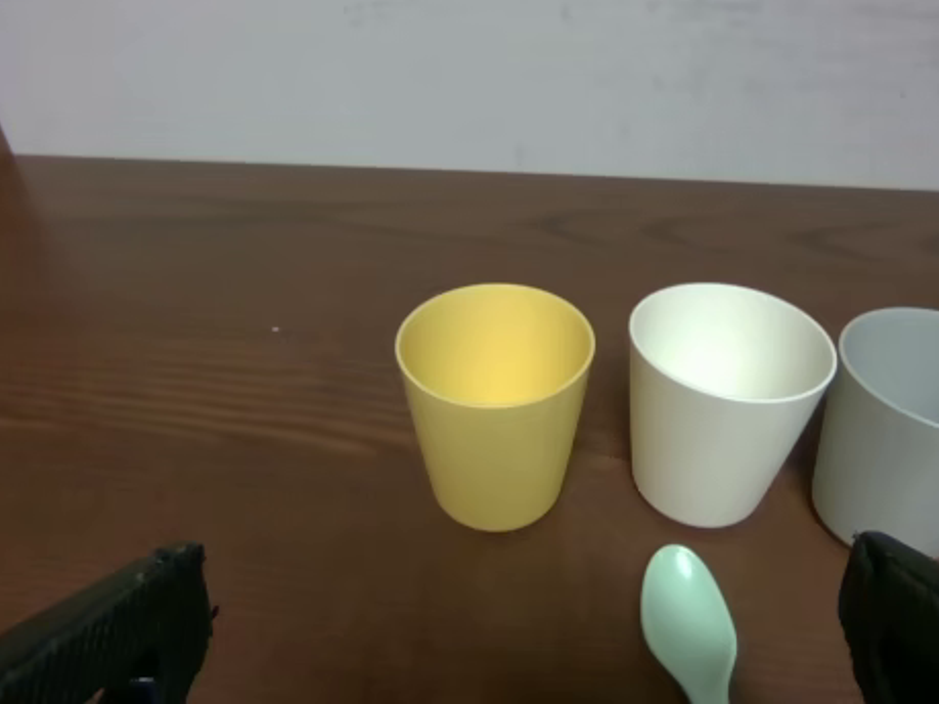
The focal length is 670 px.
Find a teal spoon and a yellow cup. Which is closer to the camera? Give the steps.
Teal spoon: pixel (686, 621), depth ≈ 23.9 cm
Yellow cup: pixel (496, 338), depth ≈ 29.3 cm
Compare the depths: 23.9 < 29.3
Closer to the camera: teal spoon
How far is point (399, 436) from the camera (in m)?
0.329
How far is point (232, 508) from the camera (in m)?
0.292
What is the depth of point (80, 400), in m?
0.350
